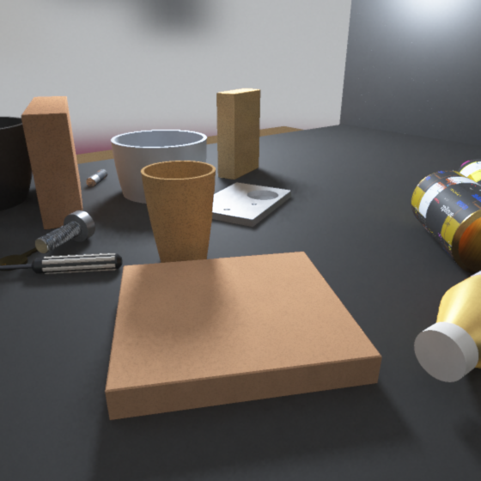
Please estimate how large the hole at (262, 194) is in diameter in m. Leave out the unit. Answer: 0.042
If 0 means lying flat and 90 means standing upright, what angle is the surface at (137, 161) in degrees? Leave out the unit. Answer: 87
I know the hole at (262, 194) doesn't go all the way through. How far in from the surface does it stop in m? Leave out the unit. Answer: 0.008
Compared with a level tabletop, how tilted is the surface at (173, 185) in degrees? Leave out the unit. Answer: 87
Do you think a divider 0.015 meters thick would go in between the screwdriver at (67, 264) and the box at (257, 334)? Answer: Yes
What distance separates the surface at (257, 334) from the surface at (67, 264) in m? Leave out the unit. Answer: 0.199
